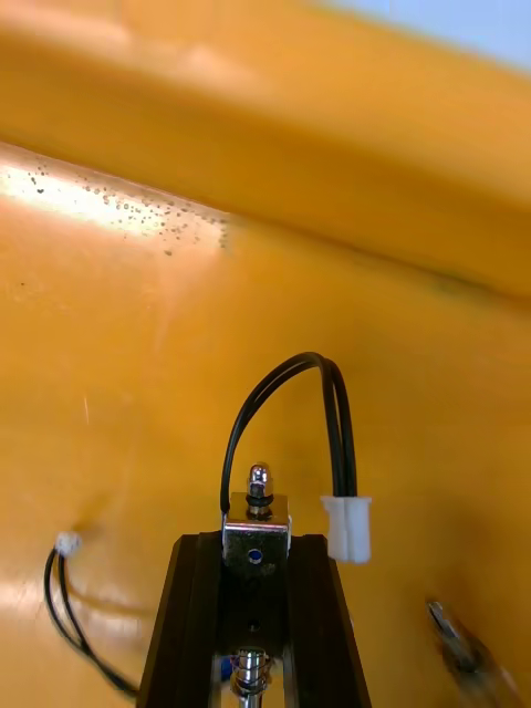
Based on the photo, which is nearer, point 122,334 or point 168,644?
point 168,644

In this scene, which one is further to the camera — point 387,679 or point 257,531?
point 387,679

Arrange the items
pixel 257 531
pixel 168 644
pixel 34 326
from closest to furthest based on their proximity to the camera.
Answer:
pixel 168 644, pixel 257 531, pixel 34 326

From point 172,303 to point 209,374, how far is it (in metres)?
0.023

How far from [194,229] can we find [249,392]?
0.160 feet

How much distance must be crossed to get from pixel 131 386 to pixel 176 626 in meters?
0.067

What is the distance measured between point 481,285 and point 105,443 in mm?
118

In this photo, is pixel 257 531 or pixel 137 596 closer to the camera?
pixel 257 531

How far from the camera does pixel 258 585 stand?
0.094 m

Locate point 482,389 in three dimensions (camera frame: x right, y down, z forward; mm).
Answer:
(68, 14, 129)

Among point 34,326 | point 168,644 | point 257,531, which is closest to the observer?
point 168,644

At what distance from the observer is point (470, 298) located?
12.5 cm

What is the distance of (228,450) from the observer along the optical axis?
0.125 m

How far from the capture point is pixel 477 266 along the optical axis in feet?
0.340

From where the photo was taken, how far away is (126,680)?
0.140m

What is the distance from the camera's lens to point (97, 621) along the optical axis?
0.137 meters

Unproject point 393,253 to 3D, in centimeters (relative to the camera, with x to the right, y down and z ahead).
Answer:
(3.7, -2.4, 11.5)

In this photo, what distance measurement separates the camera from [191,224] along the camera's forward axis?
0.121 meters

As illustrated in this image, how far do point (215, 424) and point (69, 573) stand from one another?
0.067 m

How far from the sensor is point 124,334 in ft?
0.409

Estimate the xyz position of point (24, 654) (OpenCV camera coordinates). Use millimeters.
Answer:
(-74, 100, 138)

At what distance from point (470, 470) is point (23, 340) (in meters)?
0.139

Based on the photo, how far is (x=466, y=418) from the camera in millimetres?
130
